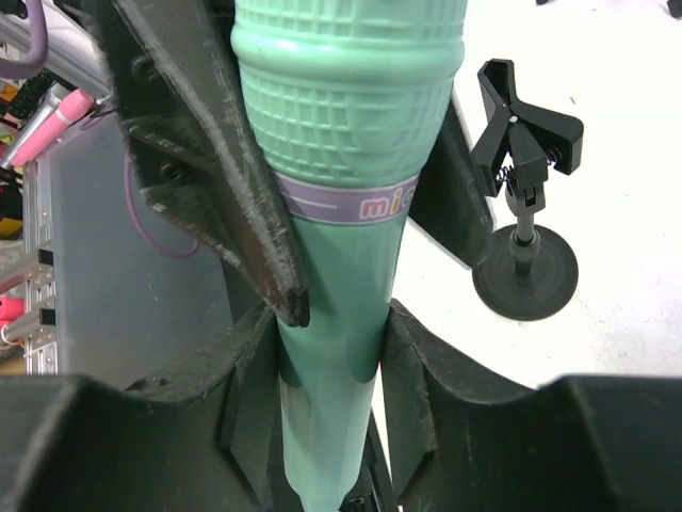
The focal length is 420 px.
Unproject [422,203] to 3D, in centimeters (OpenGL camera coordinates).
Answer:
(2.3, 1.4, -11.7)

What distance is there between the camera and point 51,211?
83.7cm

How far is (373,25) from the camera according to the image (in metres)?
0.07

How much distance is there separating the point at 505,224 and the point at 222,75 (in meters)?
0.46

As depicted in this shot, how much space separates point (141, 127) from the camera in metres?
0.11

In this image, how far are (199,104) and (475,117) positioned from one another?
518mm

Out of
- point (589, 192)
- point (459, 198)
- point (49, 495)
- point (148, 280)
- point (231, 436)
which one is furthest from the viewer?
point (148, 280)

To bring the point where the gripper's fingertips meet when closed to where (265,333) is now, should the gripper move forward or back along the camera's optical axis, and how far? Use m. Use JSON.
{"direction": "back", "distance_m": 0.038}

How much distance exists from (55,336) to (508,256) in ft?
2.51

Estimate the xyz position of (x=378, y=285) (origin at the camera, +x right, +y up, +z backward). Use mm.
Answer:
(10, -8, -108)

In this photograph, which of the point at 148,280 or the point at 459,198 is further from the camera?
the point at 148,280

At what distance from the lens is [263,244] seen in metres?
0.08

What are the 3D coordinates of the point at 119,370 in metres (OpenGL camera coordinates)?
(-0.352, -0.187, -0.669)

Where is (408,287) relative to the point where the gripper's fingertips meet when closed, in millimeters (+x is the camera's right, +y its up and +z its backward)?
(89, -22, -370)

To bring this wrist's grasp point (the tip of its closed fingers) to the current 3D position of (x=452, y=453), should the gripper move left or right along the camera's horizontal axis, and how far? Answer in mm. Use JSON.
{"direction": "right", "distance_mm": 19}

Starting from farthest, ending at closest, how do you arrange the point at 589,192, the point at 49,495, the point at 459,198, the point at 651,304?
the point at 589,192, the point at 651,304, the point at 459,198, the point at 49,495

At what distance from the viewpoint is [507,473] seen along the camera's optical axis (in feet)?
0.15

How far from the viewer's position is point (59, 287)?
2.541ft

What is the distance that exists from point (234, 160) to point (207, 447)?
5.3cm

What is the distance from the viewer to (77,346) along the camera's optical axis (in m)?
0.72

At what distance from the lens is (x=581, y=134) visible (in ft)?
0.63

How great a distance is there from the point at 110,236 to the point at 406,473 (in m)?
0.79

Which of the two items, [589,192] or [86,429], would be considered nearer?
[86,429]

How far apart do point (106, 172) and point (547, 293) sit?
78.2 cm

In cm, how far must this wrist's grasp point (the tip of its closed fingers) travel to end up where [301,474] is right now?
6.3

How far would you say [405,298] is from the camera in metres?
0.52

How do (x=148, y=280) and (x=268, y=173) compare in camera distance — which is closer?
(x=268, y=173)
